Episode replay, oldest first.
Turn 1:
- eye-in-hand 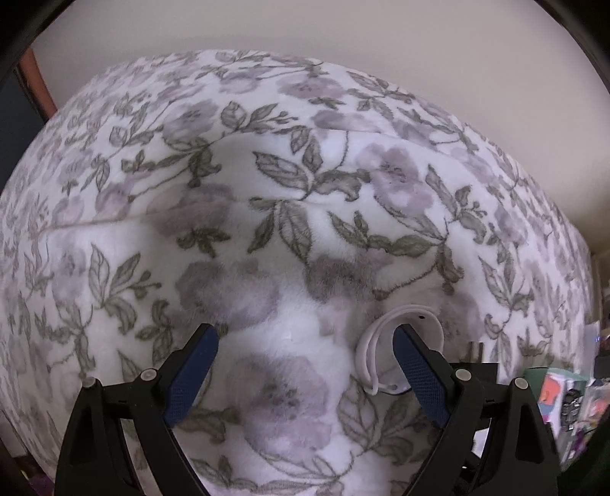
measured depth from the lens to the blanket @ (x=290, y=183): 0.165 m
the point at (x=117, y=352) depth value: 0.116 m
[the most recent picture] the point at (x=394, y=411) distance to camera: 0.123 m
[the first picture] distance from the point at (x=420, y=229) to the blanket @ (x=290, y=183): 0.105 m
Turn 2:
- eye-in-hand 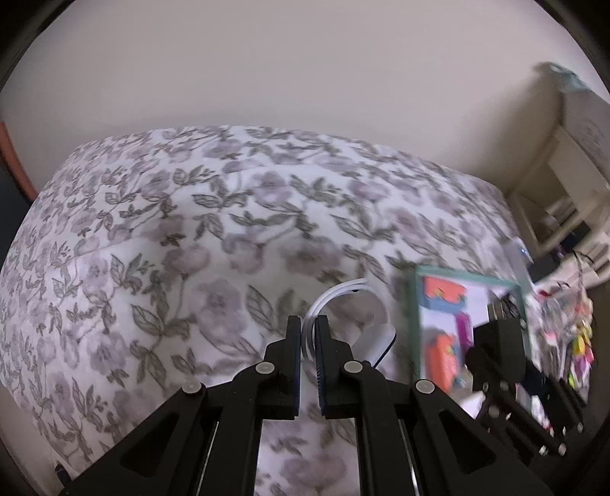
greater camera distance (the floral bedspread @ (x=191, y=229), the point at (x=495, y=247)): the point at (x=495, y=247)
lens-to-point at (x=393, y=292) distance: 0.273 m
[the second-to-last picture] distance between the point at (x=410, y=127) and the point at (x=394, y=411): 0.263 m
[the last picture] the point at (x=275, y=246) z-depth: 0.289 m
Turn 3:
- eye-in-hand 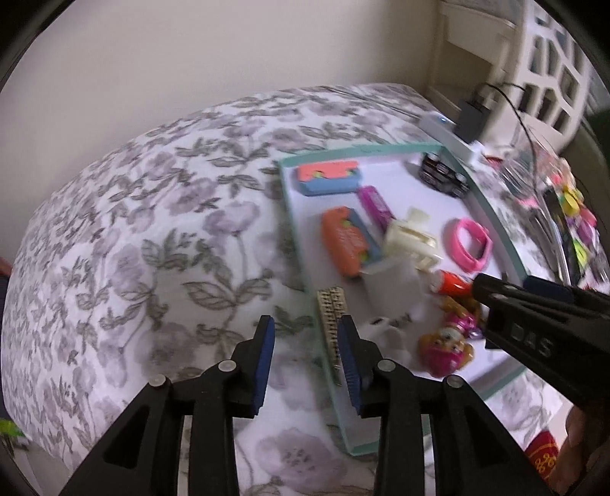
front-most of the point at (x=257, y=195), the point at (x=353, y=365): the point at (x=353, y=365)
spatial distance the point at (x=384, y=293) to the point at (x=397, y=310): 0.019 m
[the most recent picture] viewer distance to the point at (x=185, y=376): 0.175 m
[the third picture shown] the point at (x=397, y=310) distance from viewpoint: 0.166 m
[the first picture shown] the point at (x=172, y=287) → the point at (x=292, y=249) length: 0.083 m
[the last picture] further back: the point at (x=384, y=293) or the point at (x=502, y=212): the point at (x=502, y=212)
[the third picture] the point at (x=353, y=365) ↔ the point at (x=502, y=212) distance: 0.321 m
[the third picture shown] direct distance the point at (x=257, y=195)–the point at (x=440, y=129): 0.310 m
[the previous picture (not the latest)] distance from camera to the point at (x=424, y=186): 0.381 m
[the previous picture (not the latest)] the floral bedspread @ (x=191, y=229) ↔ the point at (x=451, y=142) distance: 0.548 m
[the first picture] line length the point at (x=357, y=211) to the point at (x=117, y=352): 0.201 m
